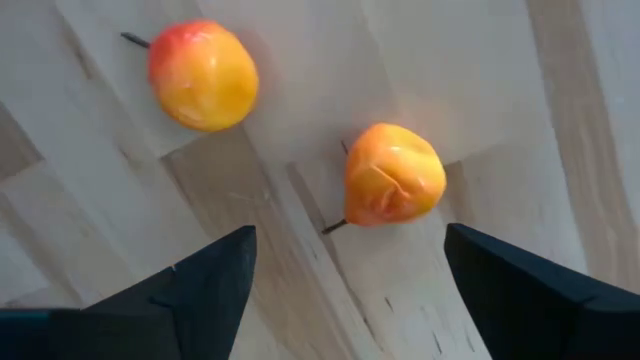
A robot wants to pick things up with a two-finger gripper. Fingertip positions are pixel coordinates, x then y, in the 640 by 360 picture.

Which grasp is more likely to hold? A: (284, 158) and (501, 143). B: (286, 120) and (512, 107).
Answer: A

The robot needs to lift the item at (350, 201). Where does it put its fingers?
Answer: [[308, 190], [469, 149]]

